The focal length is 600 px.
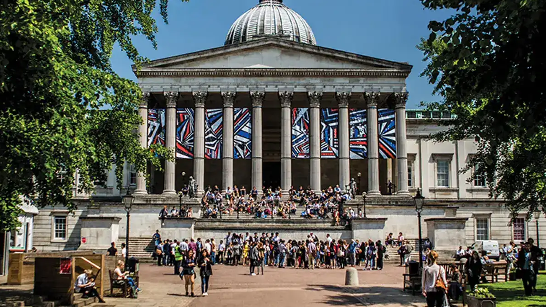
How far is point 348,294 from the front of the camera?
70.6 feet

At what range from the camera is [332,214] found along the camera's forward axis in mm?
43139

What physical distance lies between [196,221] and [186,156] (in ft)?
38.5

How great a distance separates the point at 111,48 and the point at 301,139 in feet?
100

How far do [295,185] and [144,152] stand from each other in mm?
35346

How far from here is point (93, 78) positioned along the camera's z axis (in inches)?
718

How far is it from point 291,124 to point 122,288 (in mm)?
32273

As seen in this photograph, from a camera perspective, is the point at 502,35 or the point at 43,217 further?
the point at 43,217

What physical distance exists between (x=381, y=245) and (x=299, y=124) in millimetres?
18756

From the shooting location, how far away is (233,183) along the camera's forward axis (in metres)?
56.6

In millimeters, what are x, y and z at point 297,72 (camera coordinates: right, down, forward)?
(2097, -6918, 51811)

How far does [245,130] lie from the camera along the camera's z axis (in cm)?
5117

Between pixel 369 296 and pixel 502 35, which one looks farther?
pixel 369 296

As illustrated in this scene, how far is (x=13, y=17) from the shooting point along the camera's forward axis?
11.1 m

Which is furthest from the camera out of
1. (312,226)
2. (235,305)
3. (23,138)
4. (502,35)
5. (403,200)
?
(403,200)

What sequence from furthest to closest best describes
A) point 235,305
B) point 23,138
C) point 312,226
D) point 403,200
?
point 403,200
point 312,226
point 235,305
point 23,138

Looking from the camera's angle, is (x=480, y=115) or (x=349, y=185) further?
(x=349, y=185)

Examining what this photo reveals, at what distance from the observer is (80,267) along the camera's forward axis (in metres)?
19.2

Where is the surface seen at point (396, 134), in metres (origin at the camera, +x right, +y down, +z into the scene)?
(10.64, -1.67, 51.75)

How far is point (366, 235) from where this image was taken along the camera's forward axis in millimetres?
38195

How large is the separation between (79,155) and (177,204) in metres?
28.6

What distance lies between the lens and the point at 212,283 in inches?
998

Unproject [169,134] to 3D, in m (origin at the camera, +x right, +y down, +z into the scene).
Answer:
(-8.74, -1.56, 51.03)
